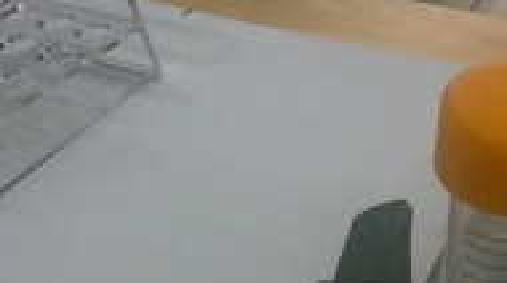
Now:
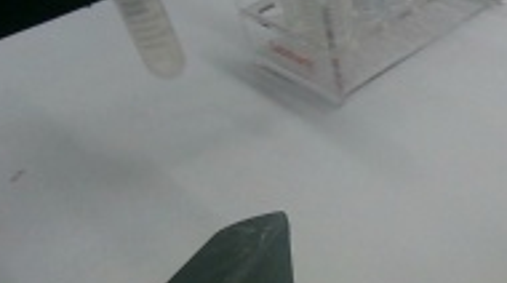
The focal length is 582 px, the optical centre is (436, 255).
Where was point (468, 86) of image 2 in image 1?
[99, 215]
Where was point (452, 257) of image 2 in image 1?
out of view
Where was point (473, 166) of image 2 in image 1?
out of view
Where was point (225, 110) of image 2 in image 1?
out of view
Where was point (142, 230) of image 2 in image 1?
out of view
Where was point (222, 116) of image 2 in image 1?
out of view
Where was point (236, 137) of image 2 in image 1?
out of view
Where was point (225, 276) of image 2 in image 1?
on the gripper
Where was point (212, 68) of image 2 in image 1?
out of view
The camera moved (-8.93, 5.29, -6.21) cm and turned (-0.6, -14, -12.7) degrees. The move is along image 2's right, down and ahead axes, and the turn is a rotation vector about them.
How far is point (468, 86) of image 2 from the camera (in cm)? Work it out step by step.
Same point in image 1: (99, 215)
Lens distortion: small
Corrected for the turn = (99, 215) rotated by (0.6, 14, 12.7) degrees = (282, 162)
Shift in x = 282 − 468 = -186 px
Pixels from centre = 282 − 436 = -154 px
Depth = (focal length × move right − pixels from centre × move ahead) / shift = (582 × (-8.93) − (-154) × (-6.21)) / (-186) = (-5197.26 − 956.34) / (-186) = -6153.6 / (-186) = 33.1 cm
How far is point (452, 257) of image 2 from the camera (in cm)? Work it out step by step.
Same point in image 1: out of view, so can't triangulate
Estimated depth ≈ 24.6 cm
